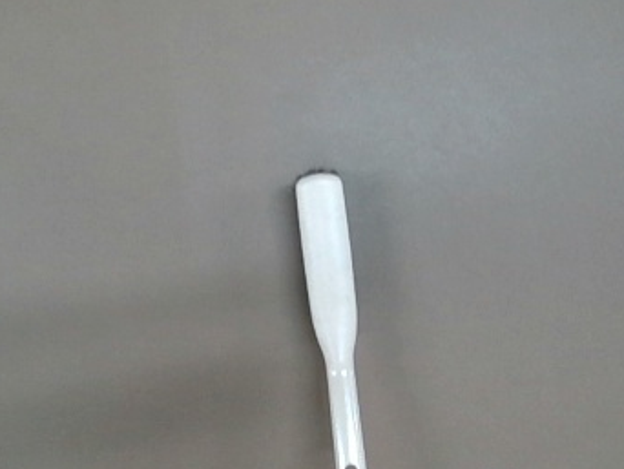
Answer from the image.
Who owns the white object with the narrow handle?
Can't tell from the photo
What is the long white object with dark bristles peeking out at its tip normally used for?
Brushing or scrubbing
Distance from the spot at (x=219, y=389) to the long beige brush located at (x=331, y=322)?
12.6cm
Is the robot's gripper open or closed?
Can't tell, no gripper in view
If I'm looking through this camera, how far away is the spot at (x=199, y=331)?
62.2cm
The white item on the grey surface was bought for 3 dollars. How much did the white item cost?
The white item cost 3 dollars.
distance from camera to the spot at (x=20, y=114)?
61.1cm
